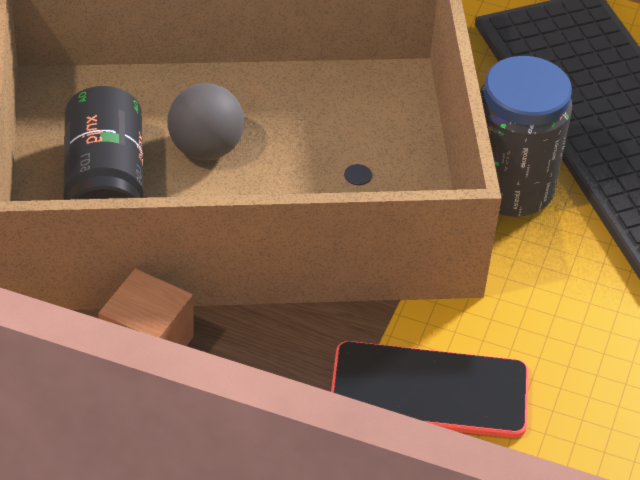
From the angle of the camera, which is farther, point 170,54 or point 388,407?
point 170,54

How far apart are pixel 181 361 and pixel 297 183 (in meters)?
0.79

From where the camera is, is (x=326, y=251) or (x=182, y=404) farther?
(x=326, y=251)

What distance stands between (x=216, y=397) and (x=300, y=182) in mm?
802

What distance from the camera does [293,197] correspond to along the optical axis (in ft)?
4.66

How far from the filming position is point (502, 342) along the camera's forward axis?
148.9cm

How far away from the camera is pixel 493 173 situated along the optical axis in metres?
1.45

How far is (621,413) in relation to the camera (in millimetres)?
1447

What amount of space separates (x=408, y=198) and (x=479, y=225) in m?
0.07

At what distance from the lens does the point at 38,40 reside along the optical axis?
1655mm

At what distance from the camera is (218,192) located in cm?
158.2

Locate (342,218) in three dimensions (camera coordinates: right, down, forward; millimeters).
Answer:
(18, -17, 1434)

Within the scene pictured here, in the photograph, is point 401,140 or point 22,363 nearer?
point 22,363

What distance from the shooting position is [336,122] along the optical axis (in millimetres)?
1647

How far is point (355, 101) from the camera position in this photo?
1.67 metres

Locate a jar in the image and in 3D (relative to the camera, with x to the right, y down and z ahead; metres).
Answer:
[103, 145], at (-0.179, -0.078, 1.521)

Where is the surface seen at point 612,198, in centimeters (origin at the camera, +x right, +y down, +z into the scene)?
(25.2, -3.6, 158.0)

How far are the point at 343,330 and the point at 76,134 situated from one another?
0.28 meters
